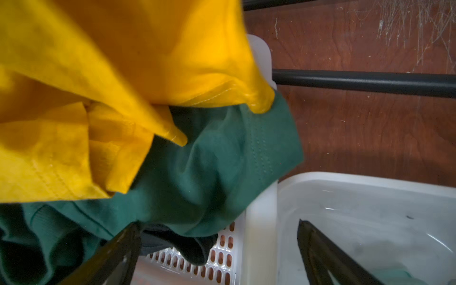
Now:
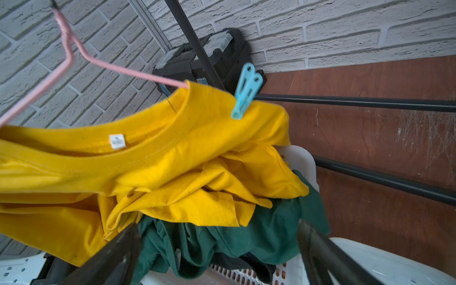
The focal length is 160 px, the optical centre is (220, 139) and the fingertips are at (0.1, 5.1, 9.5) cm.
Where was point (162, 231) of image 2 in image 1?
out of view
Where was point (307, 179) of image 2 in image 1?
[262, 76]
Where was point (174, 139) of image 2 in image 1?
out of view
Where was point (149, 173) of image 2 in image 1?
out of view
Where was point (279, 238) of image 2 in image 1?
[205, 191]
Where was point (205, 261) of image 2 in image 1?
[50, 268]
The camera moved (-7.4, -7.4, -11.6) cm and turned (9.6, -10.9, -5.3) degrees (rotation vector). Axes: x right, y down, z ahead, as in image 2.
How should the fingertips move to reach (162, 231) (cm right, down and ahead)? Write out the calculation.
Match in image 1: out of view, so can't triangulate
Depth ≈ 25.4 cm
Right of the camera ≈ -9.2 cm
Down from the camera ≈ 13.6 cm
From the fingertips = (right, down, depth) − fingertips = (-9.2, 13.6, 25.4) − (0.1, 5.1, 9.5) = (-9.3, 8.5, 15.9) cm
Would closing now pinch that exact spot? no
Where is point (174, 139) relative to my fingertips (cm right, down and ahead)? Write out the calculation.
Match in image 1: out of view, so can't triangulate
Depth ≈ 17.9 cm
Right of the camera = (x − centre x) × depth / focal length = (174 − 220) × 17.9 / 160 = -5.1 cm
Down from the camera = (y − centre y) × depth / focal length = (139 − 139) × 17.9 / 160 = 0.0 cm
From the fingertips = (right, down, depth) − fingertips = (-5.1, 0.0, 17.9) − (0.1, 5.1, 9.5) = (-5.2, -5.1, 8.4) cm
Would closing now pinch that exact spot? no
